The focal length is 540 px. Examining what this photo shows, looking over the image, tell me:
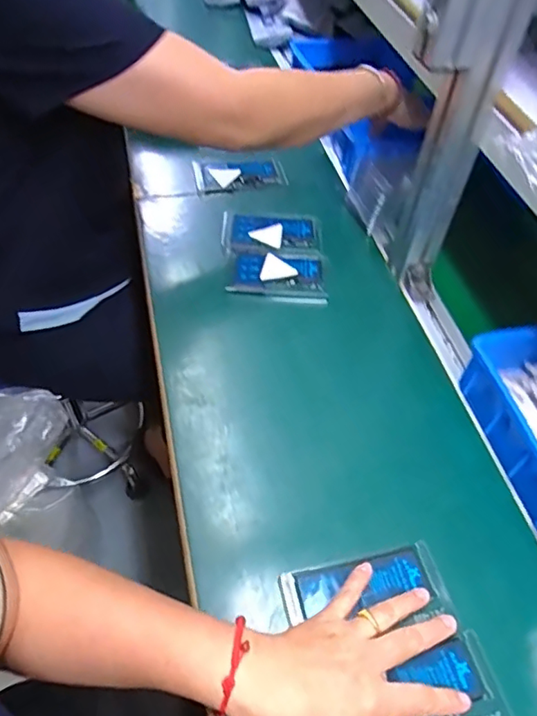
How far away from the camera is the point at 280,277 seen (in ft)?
2.11

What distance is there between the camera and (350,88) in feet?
2.05

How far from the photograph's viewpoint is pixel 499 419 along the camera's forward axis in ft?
1.65

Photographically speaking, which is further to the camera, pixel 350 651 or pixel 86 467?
pixel 86 467

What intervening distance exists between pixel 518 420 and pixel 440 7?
34.8cm

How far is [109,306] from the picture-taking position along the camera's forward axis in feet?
2.60

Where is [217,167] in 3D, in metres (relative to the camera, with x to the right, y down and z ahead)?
(-0.072, -0.267, 0.766)

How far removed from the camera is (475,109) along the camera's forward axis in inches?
19.71

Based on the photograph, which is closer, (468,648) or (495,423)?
(468,648)

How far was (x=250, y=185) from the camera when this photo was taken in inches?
29.57

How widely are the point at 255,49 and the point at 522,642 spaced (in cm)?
100.0

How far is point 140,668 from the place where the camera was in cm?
35.9

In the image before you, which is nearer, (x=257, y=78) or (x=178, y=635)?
(x=178, y=635)

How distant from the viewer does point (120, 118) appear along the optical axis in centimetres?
57.8

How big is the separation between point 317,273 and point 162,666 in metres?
0.44

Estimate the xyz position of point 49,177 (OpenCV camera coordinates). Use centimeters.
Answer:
(-25.6, -21.1, 63.6)

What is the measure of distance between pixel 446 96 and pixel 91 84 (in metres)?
0.34

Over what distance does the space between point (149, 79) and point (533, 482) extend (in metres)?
0.51

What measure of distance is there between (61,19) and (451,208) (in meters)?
0.42

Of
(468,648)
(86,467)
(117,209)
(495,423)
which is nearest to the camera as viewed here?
(468,648)

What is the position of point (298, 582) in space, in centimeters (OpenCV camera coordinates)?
(2.4, 17.9, 43.4)

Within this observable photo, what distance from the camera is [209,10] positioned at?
109.8cm

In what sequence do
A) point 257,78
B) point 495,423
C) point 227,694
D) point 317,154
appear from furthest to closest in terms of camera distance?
point 317,154 → point 257,78 → point 495,423 → point 227,694
